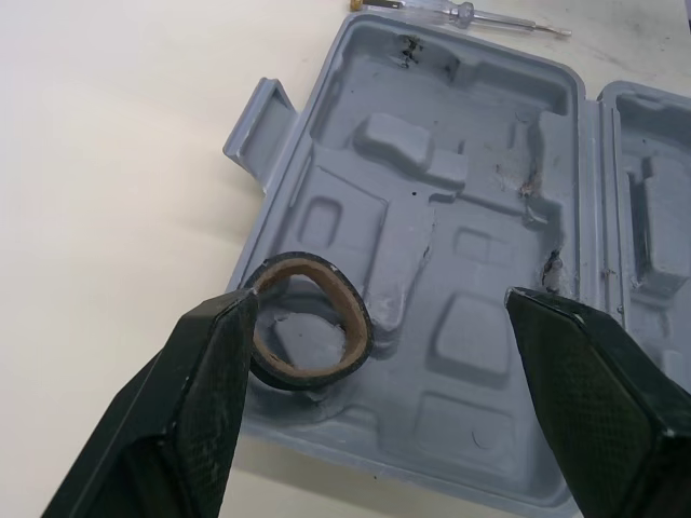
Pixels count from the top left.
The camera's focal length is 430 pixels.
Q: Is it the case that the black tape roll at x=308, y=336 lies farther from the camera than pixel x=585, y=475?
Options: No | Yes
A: Yes
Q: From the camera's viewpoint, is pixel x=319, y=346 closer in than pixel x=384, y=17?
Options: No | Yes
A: Yes
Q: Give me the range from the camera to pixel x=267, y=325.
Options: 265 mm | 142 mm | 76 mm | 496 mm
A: 142 mm
